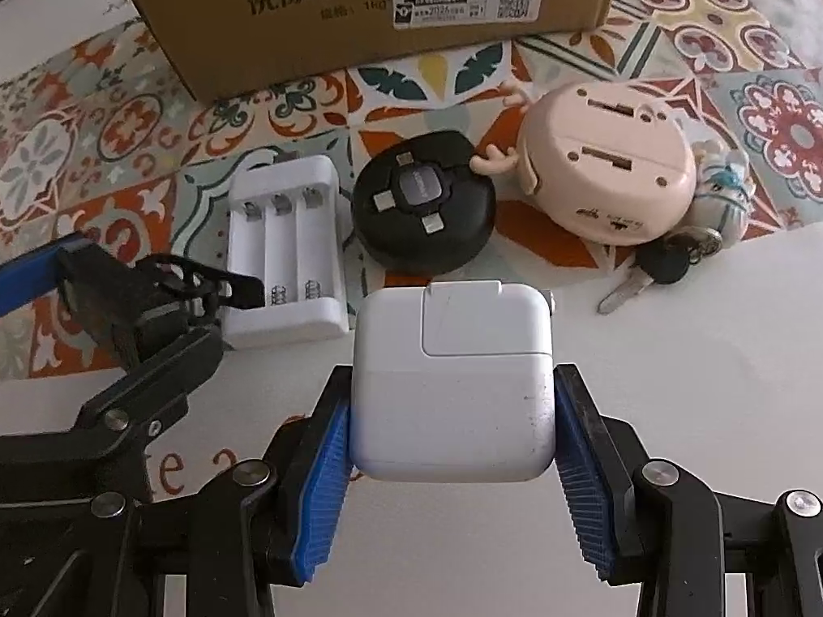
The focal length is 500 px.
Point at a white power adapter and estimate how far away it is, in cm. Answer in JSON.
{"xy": [456, 390], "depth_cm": 10.0}
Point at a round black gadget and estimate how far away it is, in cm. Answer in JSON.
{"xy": [423, 210], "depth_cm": 17.3}
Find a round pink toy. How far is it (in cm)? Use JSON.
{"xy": [610, 169], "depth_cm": 16.6}
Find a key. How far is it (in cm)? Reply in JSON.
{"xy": [650, 275], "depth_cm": 18.1}
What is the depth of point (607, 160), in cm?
16.7
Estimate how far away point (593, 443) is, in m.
0.083
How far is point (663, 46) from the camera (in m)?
0.248
